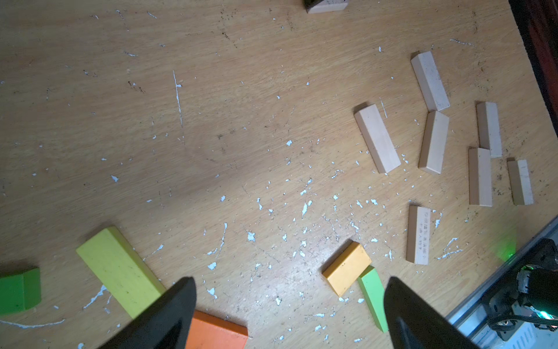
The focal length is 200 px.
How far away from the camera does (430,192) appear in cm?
30.8

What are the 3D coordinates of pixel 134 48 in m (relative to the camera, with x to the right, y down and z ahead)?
(-0.164, -0.130, 0.212)

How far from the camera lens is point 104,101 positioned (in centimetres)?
20.0

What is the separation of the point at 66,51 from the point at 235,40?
0.168 meters

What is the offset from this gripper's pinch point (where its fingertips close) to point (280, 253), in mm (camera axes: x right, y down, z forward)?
(-6, 37, 141)

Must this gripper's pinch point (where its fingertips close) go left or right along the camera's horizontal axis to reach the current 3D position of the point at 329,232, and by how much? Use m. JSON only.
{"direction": "right", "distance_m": 0.057}

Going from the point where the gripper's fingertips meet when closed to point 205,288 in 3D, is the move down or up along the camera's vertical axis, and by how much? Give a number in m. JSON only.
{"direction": "down", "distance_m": 0.063}

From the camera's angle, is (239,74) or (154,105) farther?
(239,74)

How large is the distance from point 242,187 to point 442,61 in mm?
394

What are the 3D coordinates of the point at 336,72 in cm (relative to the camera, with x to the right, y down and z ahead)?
(7.2, -13.8, 27.8)

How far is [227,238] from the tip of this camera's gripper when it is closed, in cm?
14.4

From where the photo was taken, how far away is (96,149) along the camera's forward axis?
0.195m

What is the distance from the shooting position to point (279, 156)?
0.246 metres

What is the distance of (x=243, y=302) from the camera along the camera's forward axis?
0.221 m

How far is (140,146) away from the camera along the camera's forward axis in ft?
0.675

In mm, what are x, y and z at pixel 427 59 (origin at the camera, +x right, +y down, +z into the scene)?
(223, -173, 308)

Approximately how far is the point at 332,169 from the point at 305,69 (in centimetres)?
13.2

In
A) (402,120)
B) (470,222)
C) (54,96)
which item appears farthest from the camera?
(470,222)

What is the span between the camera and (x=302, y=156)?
25.4 centimetres

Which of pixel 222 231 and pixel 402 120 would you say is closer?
pixel 222 231

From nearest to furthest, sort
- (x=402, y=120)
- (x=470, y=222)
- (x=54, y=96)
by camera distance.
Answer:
(x=54, y=96) → (x=402, y=120) → (x=470, y=222)

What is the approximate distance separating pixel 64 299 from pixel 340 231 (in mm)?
291

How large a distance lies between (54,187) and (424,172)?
1.485ft

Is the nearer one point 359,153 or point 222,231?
point 222,231

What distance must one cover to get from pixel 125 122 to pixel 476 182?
1.640ft

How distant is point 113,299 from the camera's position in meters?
0.190

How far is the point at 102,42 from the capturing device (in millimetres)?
204
